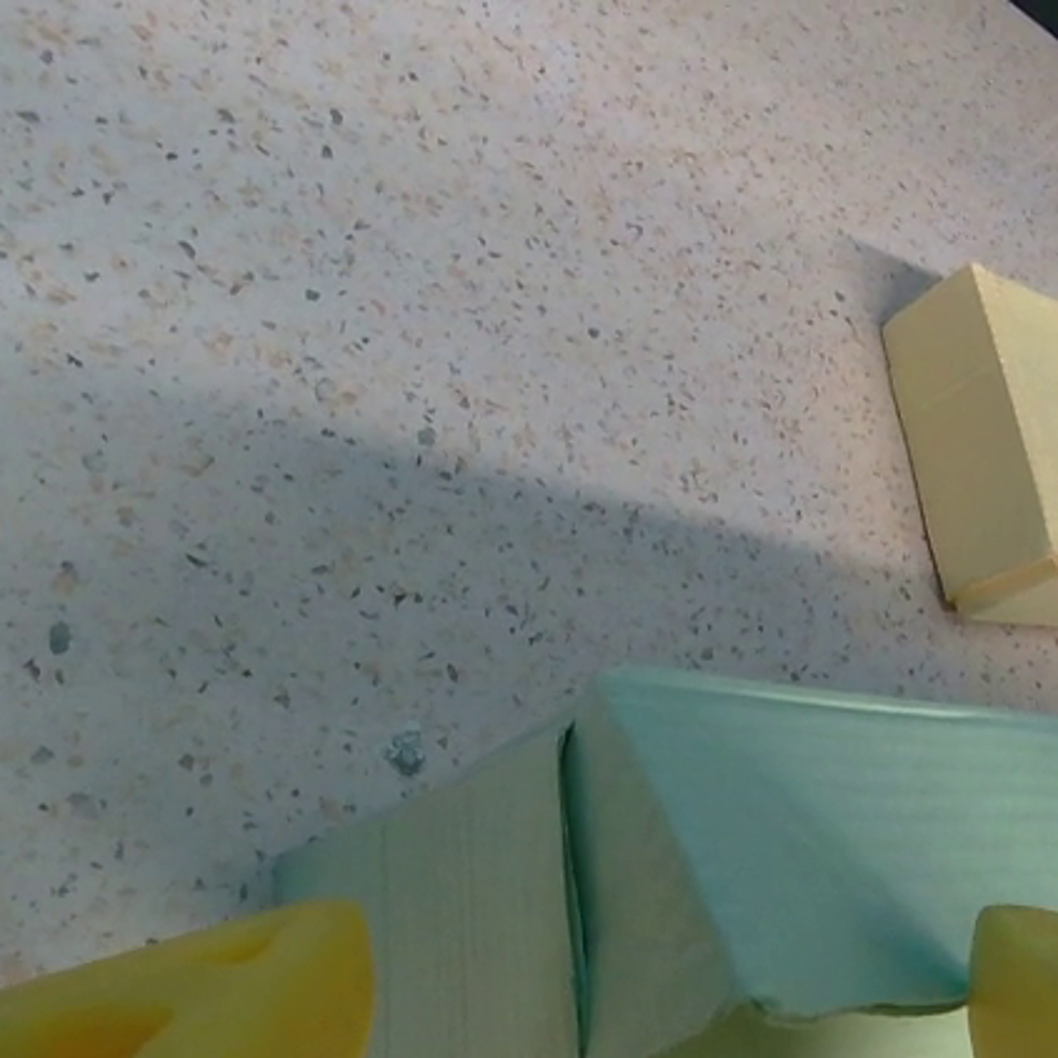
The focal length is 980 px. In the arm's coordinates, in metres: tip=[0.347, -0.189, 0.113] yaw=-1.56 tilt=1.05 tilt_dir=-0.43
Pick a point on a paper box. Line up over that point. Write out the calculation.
Paper box: pixel (679, 926)
Going straight down, the gripper lands at: (665, 956)
Gap right in the image ≈ -0.003 m
Gap up in the image ≈ 0.002 m
Image right, in the arm's axes = (cos(yaw), sin(yaw)) = (cos(-1.56), sin(-1.56)) = (0.011, -1.000)
Image up, in the arm's axes = (-sin(yaw), cos(yaw)) = (1.000, 0.011)
Move = gap right × image right + gap up × image up = -0.003 × (0.011, -1.000) + 0.002 × (1.000, 0.011) = (0.002, 0.003) m
Goal = tip + move = (0.347, -0.189) + (0.002, 0.003) = (0.349, -0.186) m
Length of the move = √(0.002² + 0.003²) = 0.004 m
Lined up before the move (within 0.02 m)? 0.004 < 0.02, so yes
